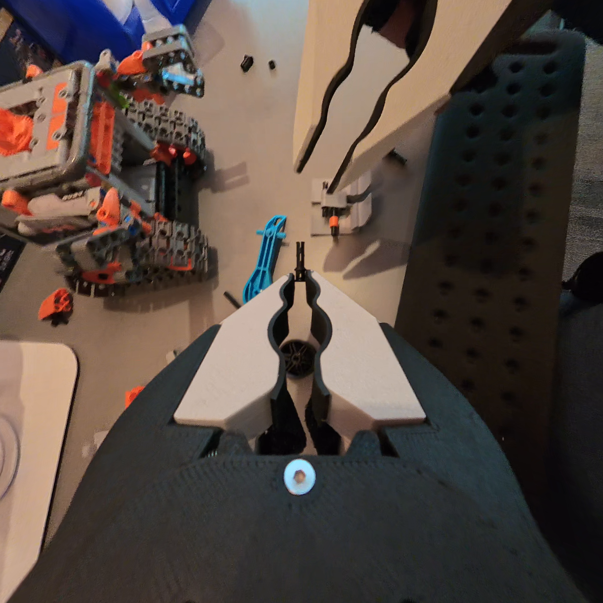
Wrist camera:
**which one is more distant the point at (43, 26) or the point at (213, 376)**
point at (43, 26)

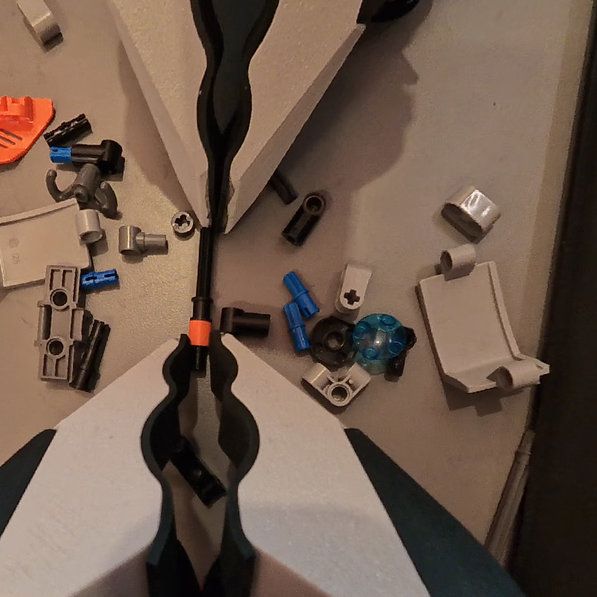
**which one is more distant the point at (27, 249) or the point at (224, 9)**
point at (224, 9)

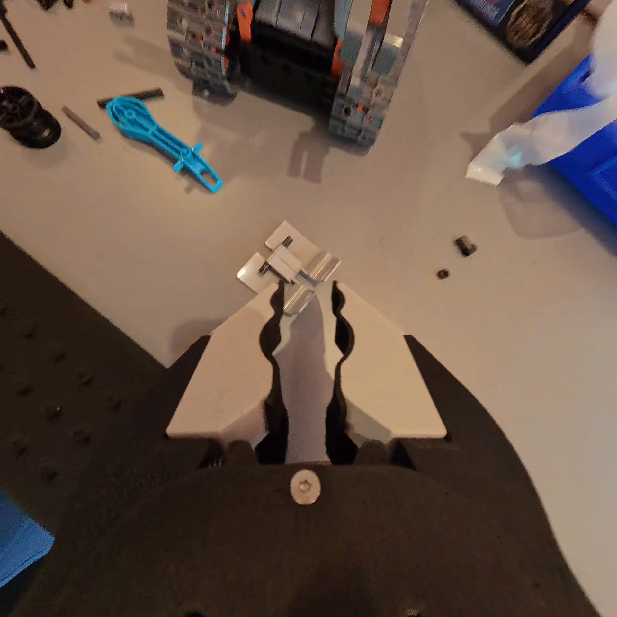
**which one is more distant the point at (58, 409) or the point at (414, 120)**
point at (414, 120)

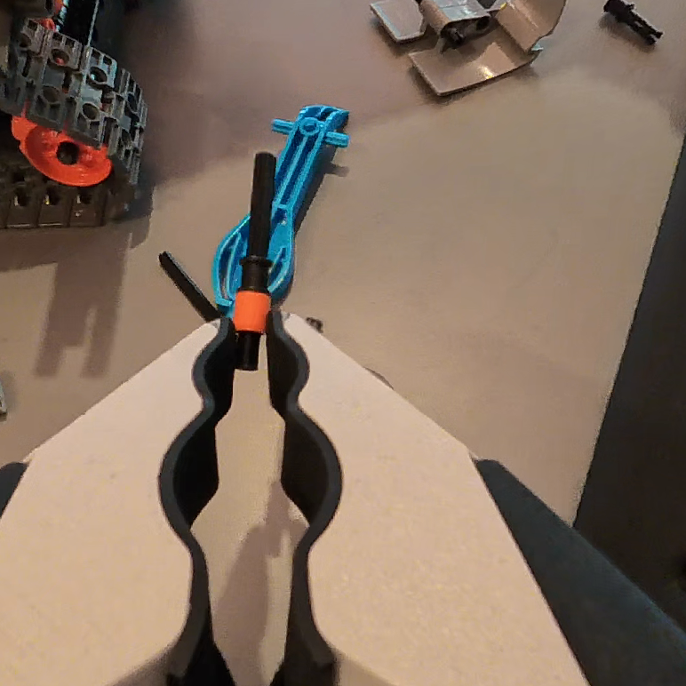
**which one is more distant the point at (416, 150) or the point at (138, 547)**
point at (416, 150)

